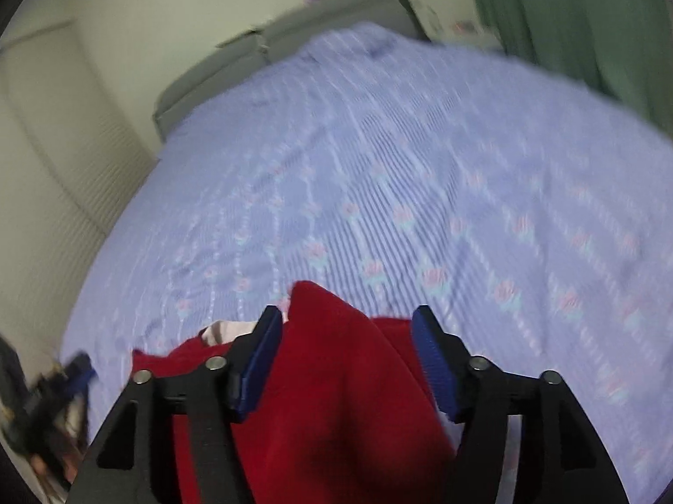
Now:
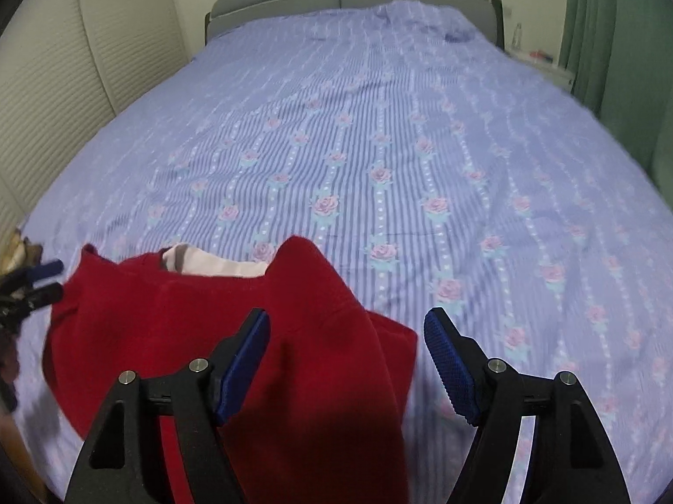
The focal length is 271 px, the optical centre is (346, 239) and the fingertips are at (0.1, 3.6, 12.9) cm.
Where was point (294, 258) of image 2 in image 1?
[301, 299]
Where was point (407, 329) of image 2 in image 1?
[408, 320]
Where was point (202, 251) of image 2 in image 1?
[233, 322]
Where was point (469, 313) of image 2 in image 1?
[456, 289]
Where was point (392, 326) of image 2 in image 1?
[394, 322]
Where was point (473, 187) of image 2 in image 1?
[428, 186]
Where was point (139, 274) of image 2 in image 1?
[187, 357]
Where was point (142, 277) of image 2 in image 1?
[190, 359]
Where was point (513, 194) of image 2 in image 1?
[465, 175]
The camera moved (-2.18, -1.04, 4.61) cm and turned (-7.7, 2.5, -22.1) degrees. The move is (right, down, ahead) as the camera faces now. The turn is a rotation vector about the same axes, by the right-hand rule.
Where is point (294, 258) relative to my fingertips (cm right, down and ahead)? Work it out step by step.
Same point in image 1: (301, 299)
Lens distortion: small
With the camera's turn undone = (301, 299) rotated by (7.7, -2.5, 22.1) degrees = (278, 240)
Shift in y = 240 - 258 = -18 px
Pixels from centre = 240 - 239 = 1 px
Depth = (focal length * move down - pixels from centre * move ahead) / shift = (271 * (-1.04) - 1 * 4.61) / (-18) = (-281.84 - 4.61) / (-18) = -286.45 / (-18) = 15.9 cm
Right of the camera = (x - centre x) * depth / focal length = (294 - 346) * 15.9 / 271 = -3.1 cm
Down from the camera = (y - centre y) * depth / focal length = (258 - 239) * 15.9 / 271 = 1.1 cm
From the fingertips = (right, down, depth) - fingertips = (-3.1, 1.1, 15.9) - (0.1, 3.6, 12.9) = (-3.2, -2.5, 3.0) cm
Between the fingers? no
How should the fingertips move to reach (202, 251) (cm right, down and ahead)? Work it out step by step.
Same point in image 1: (233, 322)
Lens distortion: too large to triangulate
Estimated depth ~ 22.2 cm
Right of the camera ~ -13.1 cm
Down from the camera ~ 1.1 cm
From the fingertips = (right, down, depth) - fingertips = (-13.1, 1.1, 22.2) - (0.1, 3.6, 12.9) = (-13.2, -2.5, 9.3) cm
Between the fingers? no
